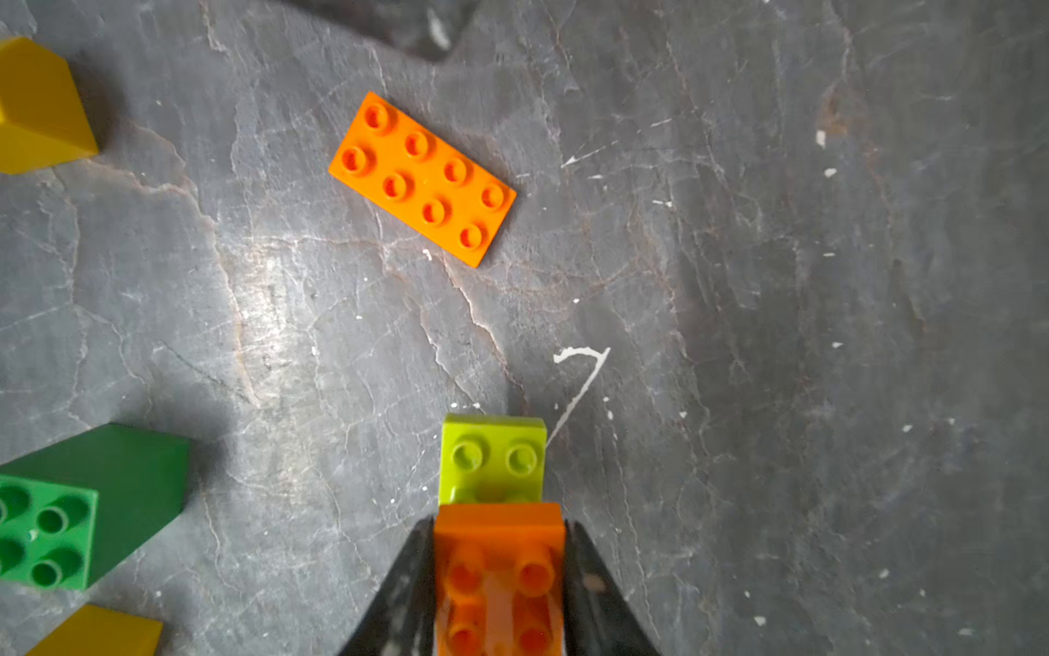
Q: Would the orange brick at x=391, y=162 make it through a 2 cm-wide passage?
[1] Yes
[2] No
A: [2]
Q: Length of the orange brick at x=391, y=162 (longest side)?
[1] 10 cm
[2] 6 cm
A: [2]
